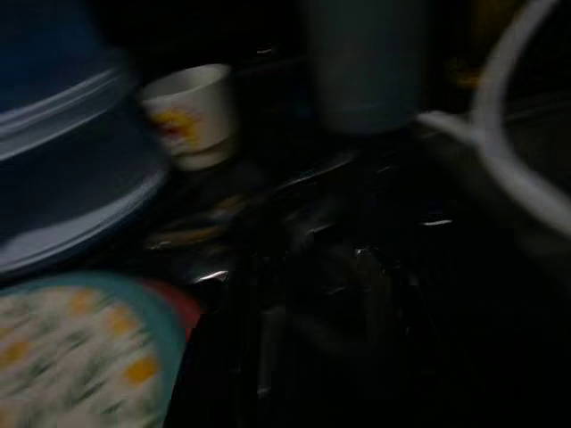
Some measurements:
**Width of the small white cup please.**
approx. 72 millimeters

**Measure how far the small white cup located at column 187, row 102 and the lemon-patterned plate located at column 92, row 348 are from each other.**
approx. 210 millimeters

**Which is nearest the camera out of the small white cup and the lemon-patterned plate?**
the lemon-patterned plate

